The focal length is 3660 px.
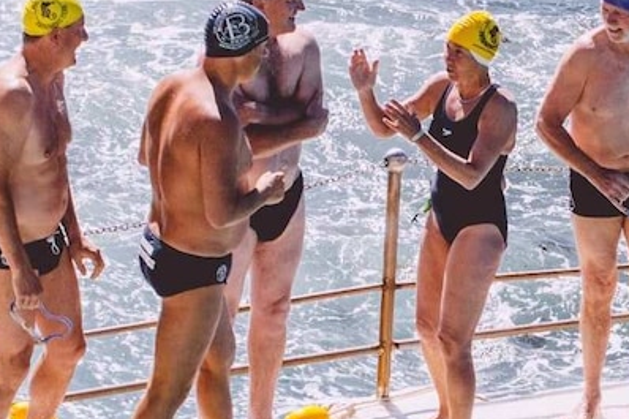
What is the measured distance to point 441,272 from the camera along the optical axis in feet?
47.8

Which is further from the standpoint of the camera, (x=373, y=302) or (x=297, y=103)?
(x=373, y=302)

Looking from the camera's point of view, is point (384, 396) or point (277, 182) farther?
point (384, 396)

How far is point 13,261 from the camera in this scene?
1288 centimetres

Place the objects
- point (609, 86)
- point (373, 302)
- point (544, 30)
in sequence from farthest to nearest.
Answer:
1. point (544, 30)
2. point (373, 302)
3. point (609, 86)

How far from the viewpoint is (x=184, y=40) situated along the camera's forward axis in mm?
35630

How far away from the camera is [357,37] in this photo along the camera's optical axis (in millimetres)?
36087

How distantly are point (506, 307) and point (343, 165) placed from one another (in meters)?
4.69

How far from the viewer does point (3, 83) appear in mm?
12804

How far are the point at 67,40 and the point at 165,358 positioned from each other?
3.88ft

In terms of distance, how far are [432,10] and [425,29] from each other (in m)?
1.16

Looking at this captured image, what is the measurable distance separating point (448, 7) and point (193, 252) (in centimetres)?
2546

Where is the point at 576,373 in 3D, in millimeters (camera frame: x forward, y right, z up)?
(24398, 1746, -1097)

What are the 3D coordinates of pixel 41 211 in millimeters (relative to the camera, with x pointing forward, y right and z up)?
(13273, -989, -6)

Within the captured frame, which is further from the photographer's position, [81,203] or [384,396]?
[81,203]

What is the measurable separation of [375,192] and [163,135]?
18.1 meters

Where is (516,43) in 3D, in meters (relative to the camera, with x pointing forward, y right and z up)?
(36.11, 1.99, 1.64)

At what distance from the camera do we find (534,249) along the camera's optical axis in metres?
28.8

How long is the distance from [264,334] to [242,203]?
2366 mm

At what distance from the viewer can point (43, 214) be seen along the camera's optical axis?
13288 mm

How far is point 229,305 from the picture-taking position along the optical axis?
46.4ft

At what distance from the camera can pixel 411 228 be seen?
1206 inches

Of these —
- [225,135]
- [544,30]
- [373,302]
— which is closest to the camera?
[225,135]
